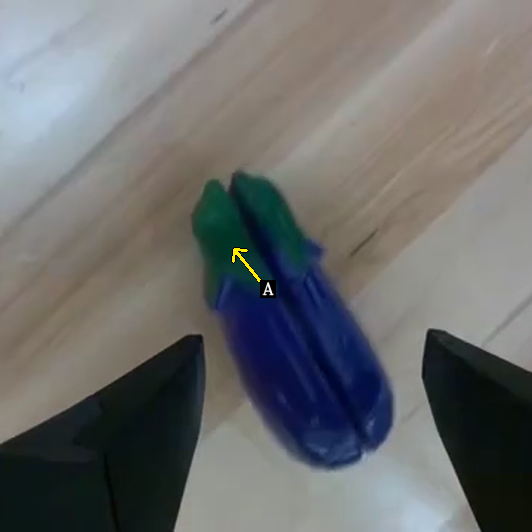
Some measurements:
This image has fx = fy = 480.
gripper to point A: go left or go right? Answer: left
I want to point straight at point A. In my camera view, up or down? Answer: up
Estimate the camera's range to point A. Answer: roughly 10.5 centimetres
